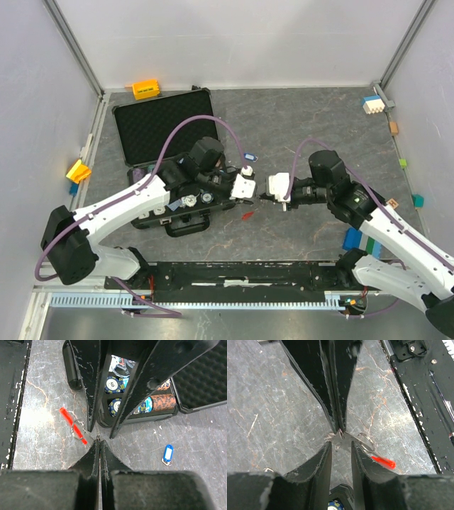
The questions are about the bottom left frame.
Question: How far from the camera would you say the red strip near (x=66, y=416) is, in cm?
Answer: It's about 34.2 cm away.

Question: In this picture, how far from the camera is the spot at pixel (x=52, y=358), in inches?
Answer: Its depth is about 14.3 in.

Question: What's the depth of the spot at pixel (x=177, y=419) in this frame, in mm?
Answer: Roughly 462 mm.

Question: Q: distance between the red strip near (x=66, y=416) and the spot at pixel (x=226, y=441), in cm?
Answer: ~50.6 cm

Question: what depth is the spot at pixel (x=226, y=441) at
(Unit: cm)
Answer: I'd estimate 51.7 cm.

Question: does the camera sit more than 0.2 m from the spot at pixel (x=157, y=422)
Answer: Yes.

